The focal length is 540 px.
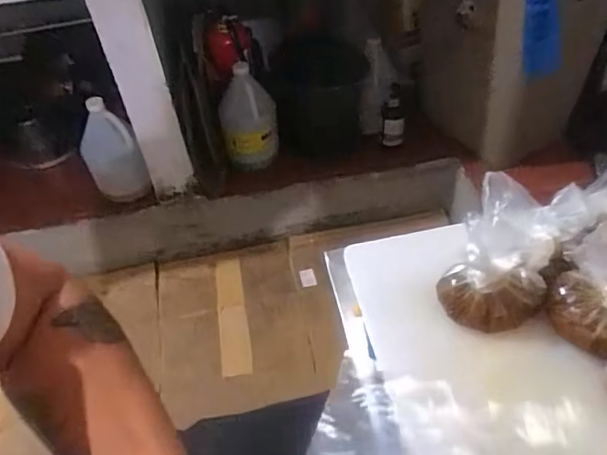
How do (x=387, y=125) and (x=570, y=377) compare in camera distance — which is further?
(x=387, y=125)

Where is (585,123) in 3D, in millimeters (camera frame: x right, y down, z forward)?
(920, -340, 1755)

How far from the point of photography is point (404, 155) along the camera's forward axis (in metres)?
1.637

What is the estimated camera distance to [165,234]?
156.5 centimetres

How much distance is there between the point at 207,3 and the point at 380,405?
0.966 m

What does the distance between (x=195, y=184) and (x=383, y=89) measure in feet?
1.893

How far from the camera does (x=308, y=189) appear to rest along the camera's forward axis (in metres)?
1.550

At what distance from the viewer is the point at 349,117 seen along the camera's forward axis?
5.120 ft

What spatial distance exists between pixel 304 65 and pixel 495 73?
1.641ft

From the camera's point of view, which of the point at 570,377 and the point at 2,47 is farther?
the point at 2,47

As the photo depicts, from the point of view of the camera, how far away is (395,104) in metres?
1.473

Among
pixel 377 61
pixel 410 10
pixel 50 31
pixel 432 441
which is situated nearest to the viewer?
pixel 432 441

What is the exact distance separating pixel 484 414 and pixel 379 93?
1186mm

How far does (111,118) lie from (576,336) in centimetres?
117.9

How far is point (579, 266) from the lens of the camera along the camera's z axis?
460 millimetres

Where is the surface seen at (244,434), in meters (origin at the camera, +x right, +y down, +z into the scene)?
(-0.067, 0.236, 0.617)

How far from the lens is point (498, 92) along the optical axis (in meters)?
1.478

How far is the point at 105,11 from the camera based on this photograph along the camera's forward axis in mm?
1161

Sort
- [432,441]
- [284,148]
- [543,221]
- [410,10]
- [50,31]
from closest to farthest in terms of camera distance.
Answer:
[432,441] < [543,221] < [50,31] < [410,10] < [284,148]

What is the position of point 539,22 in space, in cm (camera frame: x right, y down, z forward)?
(55.8, -48.5, 127.5)

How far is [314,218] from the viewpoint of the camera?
1.565 m

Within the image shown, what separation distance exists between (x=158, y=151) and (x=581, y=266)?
1.240m

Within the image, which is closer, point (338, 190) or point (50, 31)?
point (50, 31)
